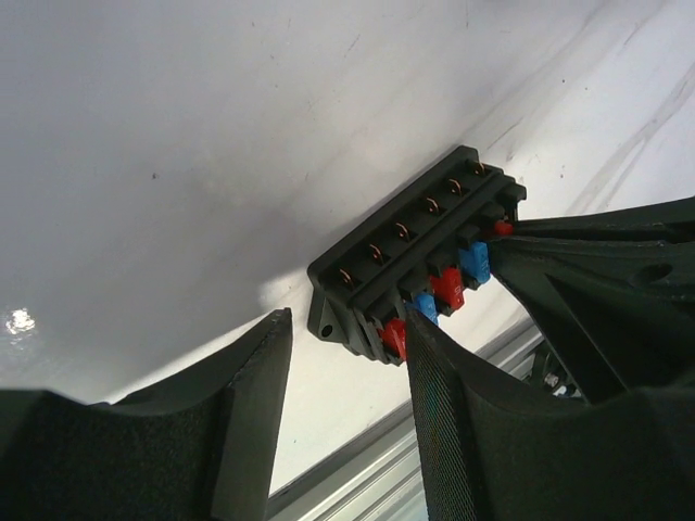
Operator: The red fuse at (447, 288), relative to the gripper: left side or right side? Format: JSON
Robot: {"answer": "right"}
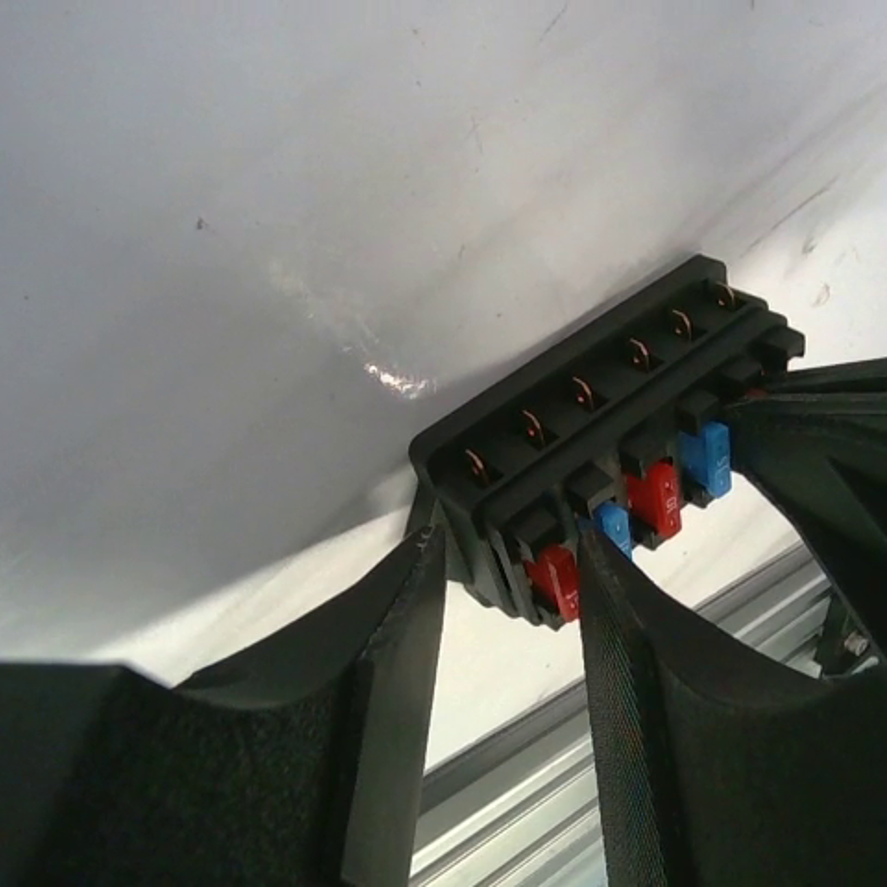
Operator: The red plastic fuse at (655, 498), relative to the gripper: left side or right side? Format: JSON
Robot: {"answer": "right"}
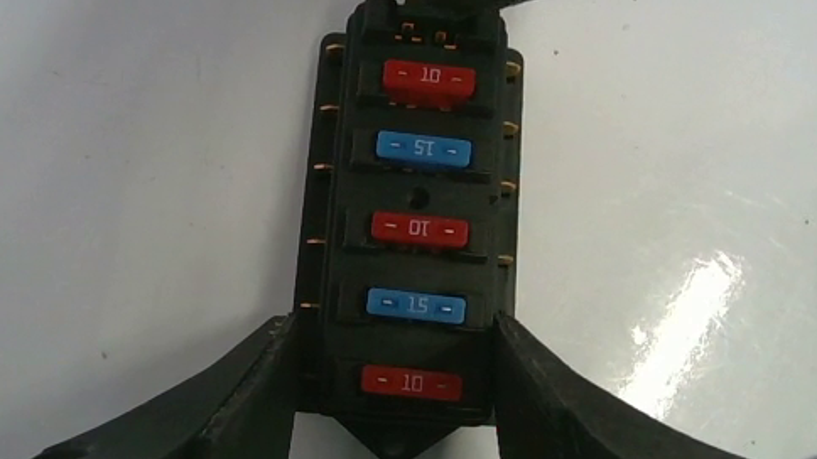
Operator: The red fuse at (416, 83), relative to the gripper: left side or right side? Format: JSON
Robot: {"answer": "right"}
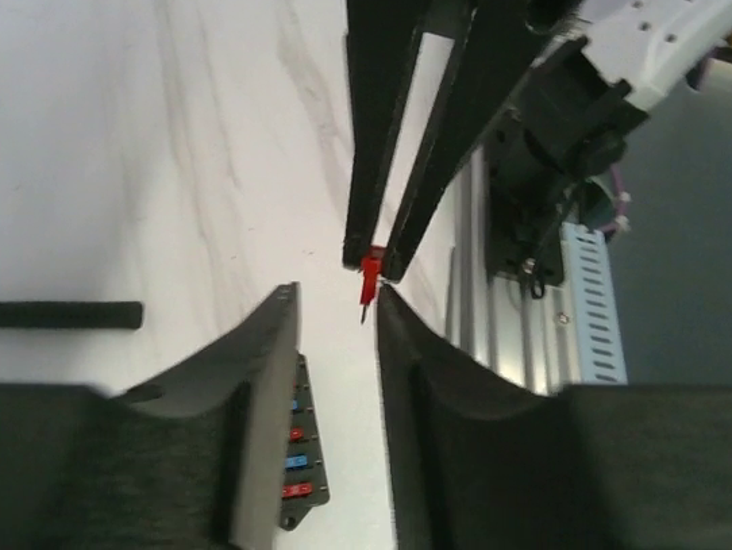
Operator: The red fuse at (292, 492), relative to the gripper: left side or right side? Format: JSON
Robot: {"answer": "left"}
